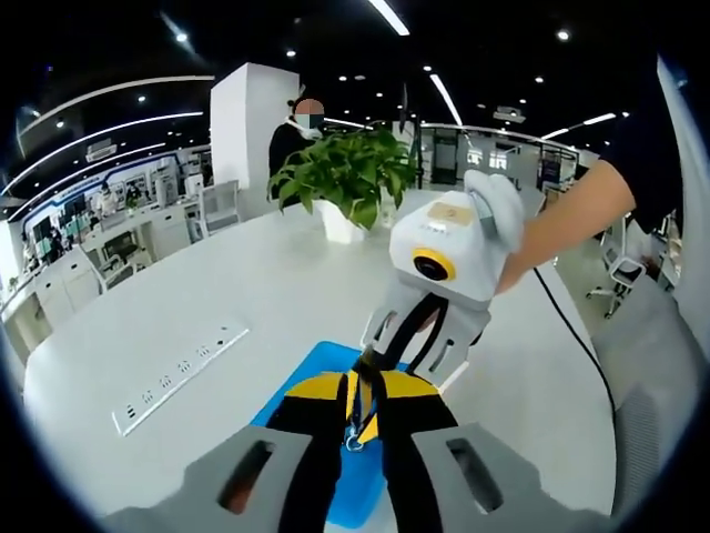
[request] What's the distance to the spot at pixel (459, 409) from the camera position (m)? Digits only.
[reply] 0.21
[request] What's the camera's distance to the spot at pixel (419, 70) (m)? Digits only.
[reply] 2.72
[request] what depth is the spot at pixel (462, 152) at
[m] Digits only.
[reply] 5.02
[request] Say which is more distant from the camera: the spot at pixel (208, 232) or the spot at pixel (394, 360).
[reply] spot at pixel (208, 232)
